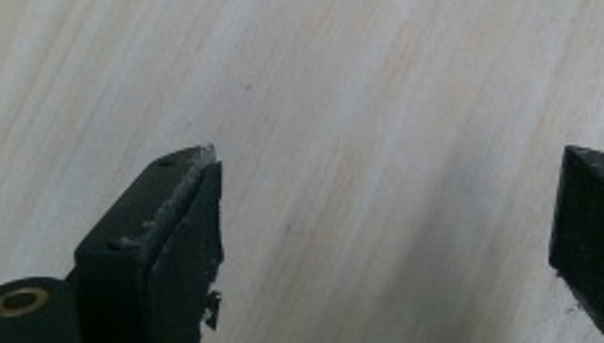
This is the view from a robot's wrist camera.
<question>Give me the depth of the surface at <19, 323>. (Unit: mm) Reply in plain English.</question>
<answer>From the lens, the surface at <19, 323> is about 65 mm away.</answer>
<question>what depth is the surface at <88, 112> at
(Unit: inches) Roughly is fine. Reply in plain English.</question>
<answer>The surface at <88, 112> has a depth from the camera of 6 in.</answer>
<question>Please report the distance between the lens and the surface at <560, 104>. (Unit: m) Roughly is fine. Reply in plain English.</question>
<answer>Looking through the camera, the surface at <560, 104> is about 0.14 m away.</answer>
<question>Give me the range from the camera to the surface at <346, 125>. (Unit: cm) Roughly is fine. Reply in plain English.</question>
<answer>The estimated depth of the surface at <346, 125> from the camera is 14 cm.</answer>
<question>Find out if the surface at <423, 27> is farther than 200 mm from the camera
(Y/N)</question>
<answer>N</answer>
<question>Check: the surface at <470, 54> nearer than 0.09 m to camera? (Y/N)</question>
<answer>N</answer>
